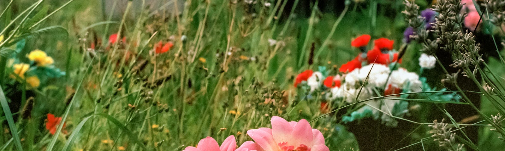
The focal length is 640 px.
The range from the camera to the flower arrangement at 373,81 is 130.8 centimeters.
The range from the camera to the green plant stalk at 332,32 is 156.5 centimeters.
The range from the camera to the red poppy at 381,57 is 144.4 centimeters.
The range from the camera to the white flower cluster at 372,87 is 127.9 centimeters.
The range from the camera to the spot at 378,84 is 130.0 centimeters.
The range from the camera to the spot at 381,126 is 124.1 centimeters.
